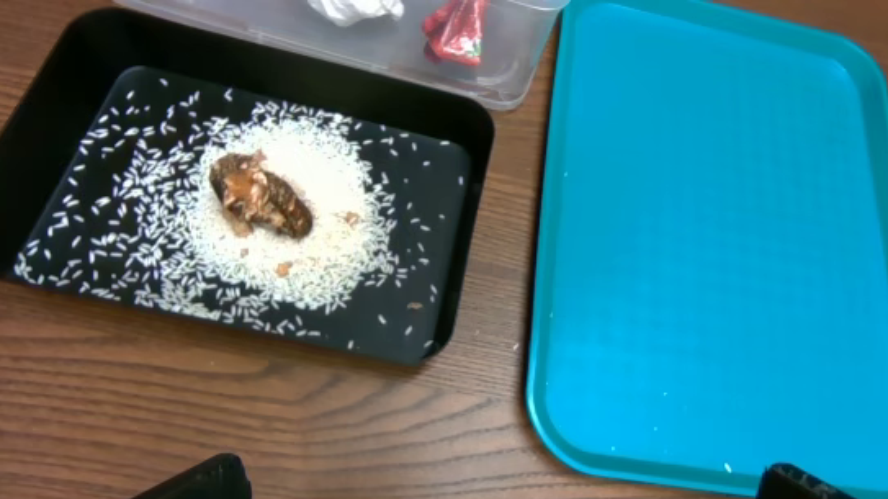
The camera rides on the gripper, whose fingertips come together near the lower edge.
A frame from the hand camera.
the black tray at (116, 43) alignment move from the tool axis: 25.3 cm left, then 6.9 cm up
the black tray at (116, 43) approach depth from the jaw tips: 30.9 cm
